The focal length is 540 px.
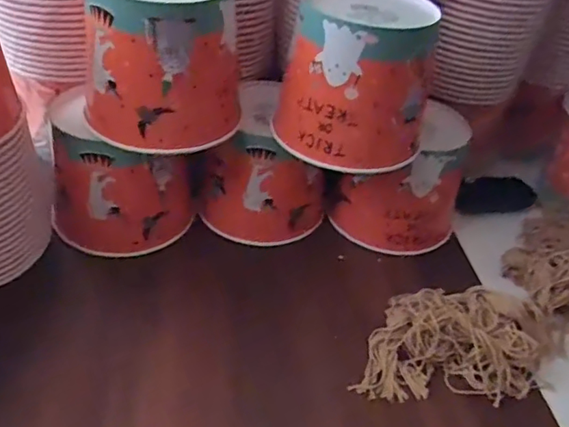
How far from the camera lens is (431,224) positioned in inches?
25.47

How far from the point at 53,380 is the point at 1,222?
0.524 ft

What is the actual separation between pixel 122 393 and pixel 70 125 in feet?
0.853

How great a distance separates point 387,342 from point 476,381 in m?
0.090

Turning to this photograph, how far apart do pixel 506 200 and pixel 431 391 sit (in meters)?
0.364

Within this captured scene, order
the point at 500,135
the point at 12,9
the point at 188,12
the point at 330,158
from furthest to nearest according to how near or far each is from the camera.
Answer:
the point at 500,135 → the point at 12,9 → the point at 330,158 → the point at 188,12

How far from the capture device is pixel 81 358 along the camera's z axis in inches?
20.25

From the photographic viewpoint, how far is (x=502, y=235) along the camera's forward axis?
2.458 ft

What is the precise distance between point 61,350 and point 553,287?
50.2 centimetres

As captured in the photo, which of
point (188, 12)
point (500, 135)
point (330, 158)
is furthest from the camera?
point (500, 135)

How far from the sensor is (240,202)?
2.074ft

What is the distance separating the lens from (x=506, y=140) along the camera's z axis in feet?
2.572

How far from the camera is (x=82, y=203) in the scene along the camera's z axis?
57.1cm

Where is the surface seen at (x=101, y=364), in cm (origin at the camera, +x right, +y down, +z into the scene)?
(-17.1, 14.1, 51.2)

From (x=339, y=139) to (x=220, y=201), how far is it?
0.186 m

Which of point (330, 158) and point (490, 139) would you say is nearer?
point (330, 158)

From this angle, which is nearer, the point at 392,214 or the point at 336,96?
the point at 336,96

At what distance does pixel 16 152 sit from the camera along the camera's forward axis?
53.0 centimetres

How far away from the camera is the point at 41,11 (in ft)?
1.871

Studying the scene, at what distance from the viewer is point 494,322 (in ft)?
1.770

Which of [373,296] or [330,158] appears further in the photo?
[373,296]

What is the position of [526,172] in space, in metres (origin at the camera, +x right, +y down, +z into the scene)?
(0.351, -0.059, 0.786)

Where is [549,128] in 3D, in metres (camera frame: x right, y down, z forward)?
(0.353, -0.112, 0.721)
